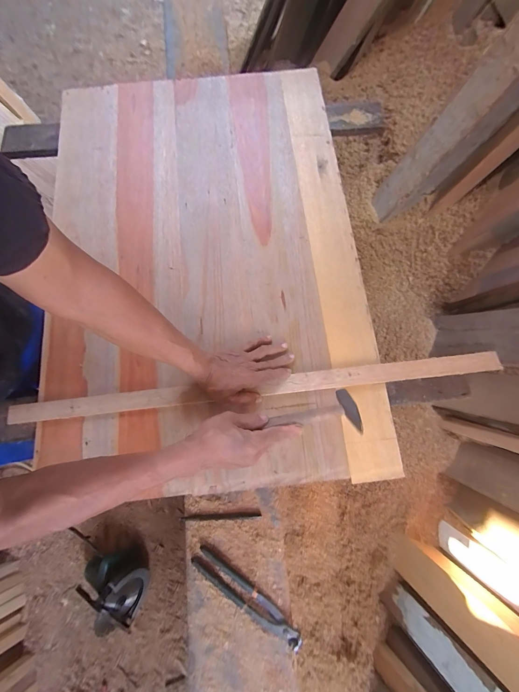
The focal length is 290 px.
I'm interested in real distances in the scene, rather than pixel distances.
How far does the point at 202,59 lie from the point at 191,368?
0.864 metres

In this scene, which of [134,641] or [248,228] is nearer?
[248,228]

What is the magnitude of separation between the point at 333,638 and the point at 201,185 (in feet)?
4.305

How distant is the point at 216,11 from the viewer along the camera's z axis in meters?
0.812

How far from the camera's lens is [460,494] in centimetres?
76.7

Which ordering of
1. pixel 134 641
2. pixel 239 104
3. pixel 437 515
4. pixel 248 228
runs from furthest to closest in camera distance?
pixel 134 641 → pixel 437 515 → pixel 239 104 → pixel 248 228

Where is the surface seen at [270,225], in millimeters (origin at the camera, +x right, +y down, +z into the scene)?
(25, -262, 620)

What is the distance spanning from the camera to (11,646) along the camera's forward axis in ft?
3.121

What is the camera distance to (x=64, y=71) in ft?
5.270

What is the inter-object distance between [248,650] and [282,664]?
0.198 ft

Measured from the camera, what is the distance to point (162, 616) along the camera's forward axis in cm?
98.7

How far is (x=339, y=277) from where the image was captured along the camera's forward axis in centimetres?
59.3

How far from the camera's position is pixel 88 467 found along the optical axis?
36.9 centimetres

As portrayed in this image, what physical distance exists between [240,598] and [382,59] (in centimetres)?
156.0

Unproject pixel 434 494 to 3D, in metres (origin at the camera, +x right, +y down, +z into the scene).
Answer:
(0.483, 0.411, 0.789)

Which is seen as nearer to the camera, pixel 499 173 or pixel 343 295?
pixel 343 295

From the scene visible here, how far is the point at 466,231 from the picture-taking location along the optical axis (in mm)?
763

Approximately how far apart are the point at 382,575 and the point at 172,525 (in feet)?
2.332

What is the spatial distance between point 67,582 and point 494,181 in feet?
5.994

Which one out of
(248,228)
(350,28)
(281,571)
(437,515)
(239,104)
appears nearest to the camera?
(281,571)

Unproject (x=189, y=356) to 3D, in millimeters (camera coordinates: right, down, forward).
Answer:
(-111, 16, 456)

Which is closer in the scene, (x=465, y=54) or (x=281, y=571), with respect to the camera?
(x=281, y=571)

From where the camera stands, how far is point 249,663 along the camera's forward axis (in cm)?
47.3
